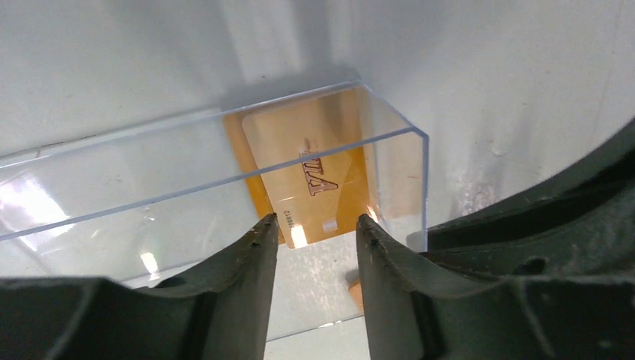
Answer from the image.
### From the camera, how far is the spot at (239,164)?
16.7cm

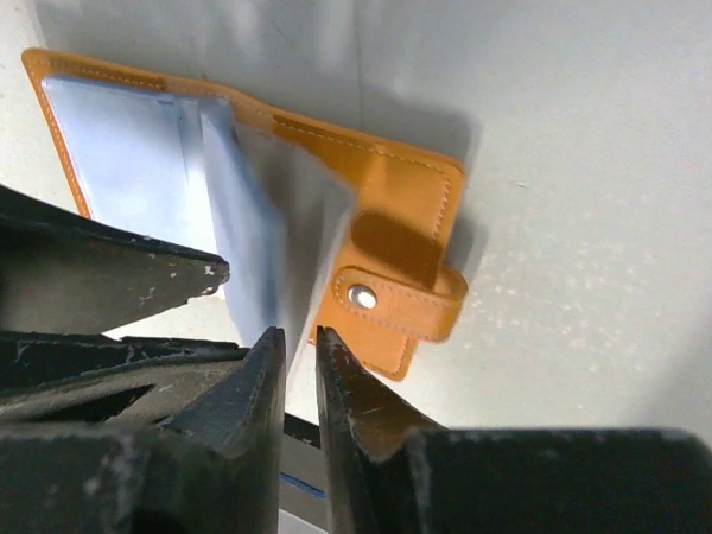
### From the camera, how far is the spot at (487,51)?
12.4cm

